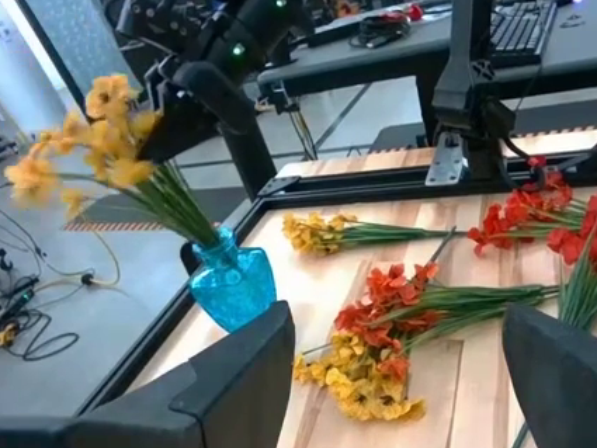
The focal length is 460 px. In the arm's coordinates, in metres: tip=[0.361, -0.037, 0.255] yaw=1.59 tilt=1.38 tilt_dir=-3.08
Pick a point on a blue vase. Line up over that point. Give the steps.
Blue vase: at (232, 282)
Spot straight below the gripper: below the image
Error right in the image ≈ -0.181 m
Error up in the image ≈ 0.298 m
Image right, in the arm's axes = (cos(yaw), sin(yaw)) = (cos(1.59), sin(1.59)) = (-0.019, 1.000)
Image up, in the arm's axes = (-sin(yaw), cos(yaw)) = (-1.000, -0.019)
Move = error right × image right + error up × image up = -0.181 × (-0.019, 1.000) + 0.298 × (-1.000, -0.019) = (-0.295, -0.187) m
New position = tip + move = (0.361, -0.037) + (-0.295, -0.187) = (0.066, -0.224) m
Distance to move = √((-0.295)² + (-0.187)²) = 0.349 m
Already lined up (within 0.02 m)? 0.349 ≥ 0.02, so no
